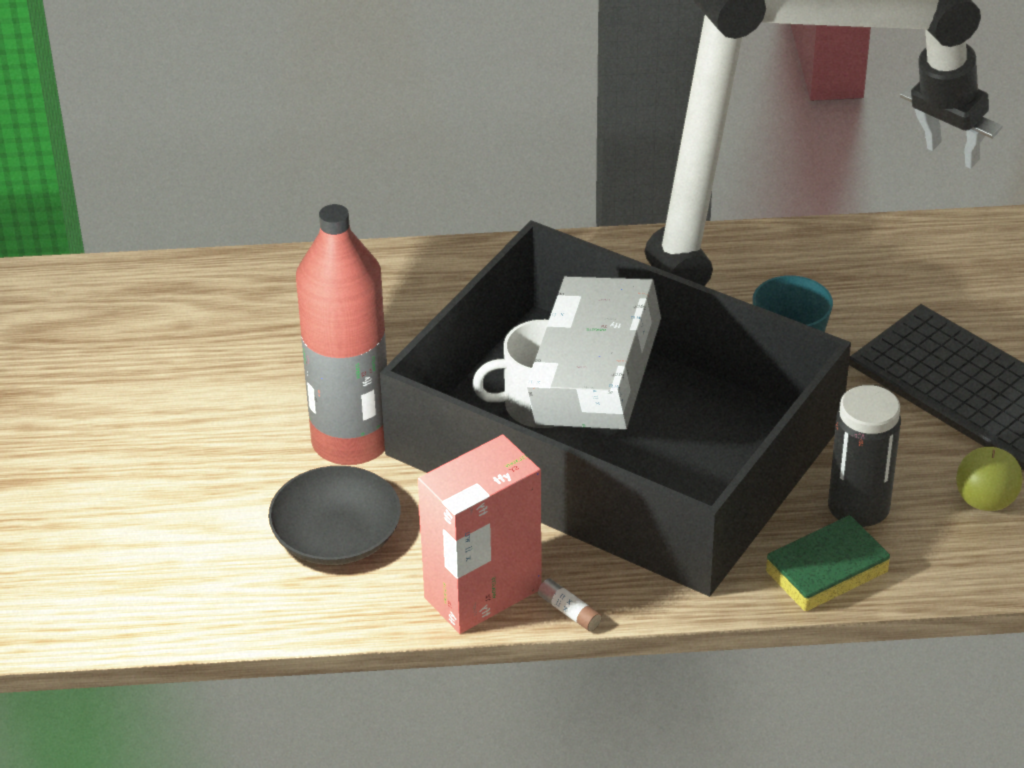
| distance from the box at pixel [481, 533] to the point at [839, 378] (metres) | 0.46 |
| the jar at pixel [864, 455] to the sponge at pixel [827, 563] straight line (metres) | 0.12 |
| the box at pixel [481, 533] z distance from camera (metres) | 2.44 |
| the sponge at pixel [827, 563] z distance from camera (metres) | 2.55 |
| the jar at pixel [864, 455] vs the point at [330, 82] farther | point at [330, 82] |
